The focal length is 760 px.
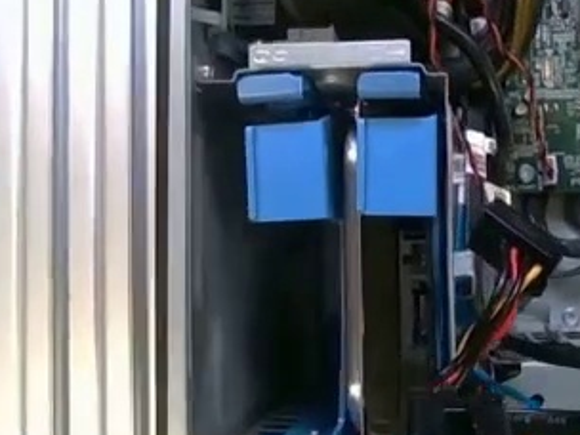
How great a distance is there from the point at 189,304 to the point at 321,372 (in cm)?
15.2

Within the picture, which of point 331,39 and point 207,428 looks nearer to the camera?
point 207,428

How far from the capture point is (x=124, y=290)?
373 millimetres

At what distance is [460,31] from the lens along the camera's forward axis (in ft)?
0.828

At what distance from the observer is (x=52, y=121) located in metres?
0.383

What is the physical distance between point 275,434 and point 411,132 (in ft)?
0.370

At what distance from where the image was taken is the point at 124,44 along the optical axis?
37.9cm

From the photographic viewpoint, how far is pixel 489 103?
0.281 m

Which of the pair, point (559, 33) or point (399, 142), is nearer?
point (399, 142)

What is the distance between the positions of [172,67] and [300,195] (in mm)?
47

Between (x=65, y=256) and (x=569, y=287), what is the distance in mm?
237

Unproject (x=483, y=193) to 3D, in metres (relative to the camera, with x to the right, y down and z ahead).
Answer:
(0.074, -0.009, 0.284)

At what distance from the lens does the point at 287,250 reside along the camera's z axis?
0.305 meters

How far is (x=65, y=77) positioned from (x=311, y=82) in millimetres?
210

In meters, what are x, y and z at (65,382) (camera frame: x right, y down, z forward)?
(-0.105, 0.078, 0.376)

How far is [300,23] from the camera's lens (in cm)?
27.7

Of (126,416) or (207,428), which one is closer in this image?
(207,428)

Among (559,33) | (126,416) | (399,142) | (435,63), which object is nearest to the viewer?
(399,142)

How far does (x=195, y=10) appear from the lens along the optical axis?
0.698 feet

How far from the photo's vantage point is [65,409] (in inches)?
14.79

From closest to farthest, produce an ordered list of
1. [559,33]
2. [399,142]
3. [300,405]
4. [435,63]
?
[399,142], [435,63], [300,405], [559,33]

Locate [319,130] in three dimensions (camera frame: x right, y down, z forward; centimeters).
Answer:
(0.8, -2.3, 20.4)

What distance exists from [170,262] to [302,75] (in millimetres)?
61
